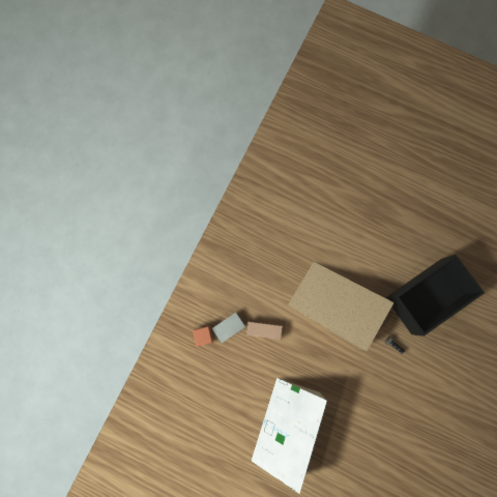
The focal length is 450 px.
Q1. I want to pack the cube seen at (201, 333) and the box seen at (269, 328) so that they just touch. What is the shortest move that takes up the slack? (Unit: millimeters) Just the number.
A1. 65

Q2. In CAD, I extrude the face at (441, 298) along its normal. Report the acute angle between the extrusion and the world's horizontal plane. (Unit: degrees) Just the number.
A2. 90

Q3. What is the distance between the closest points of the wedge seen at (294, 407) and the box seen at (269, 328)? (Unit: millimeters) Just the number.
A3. 73

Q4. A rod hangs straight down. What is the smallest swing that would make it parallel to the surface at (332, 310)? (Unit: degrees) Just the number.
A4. 70

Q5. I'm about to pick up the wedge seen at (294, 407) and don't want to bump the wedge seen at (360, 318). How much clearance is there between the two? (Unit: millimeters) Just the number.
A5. 109

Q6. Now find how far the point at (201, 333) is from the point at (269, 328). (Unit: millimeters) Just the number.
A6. 127

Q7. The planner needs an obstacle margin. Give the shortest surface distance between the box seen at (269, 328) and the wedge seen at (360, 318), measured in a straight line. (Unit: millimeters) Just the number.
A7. 39

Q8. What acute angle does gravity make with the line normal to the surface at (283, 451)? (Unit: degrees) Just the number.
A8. 44

